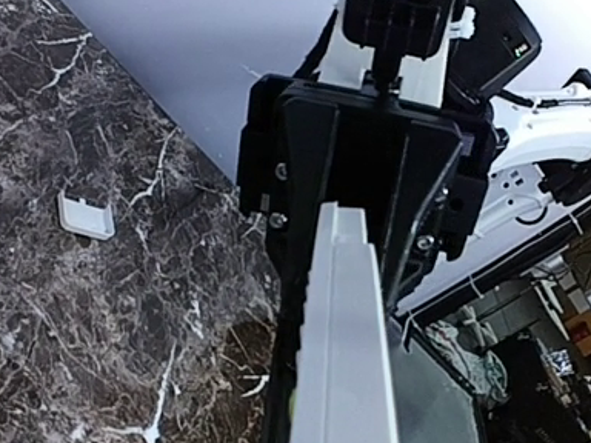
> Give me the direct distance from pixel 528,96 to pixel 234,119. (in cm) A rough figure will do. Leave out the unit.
46
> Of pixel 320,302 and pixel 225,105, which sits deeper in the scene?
pixel 225,105
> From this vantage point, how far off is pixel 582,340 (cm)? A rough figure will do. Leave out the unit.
416
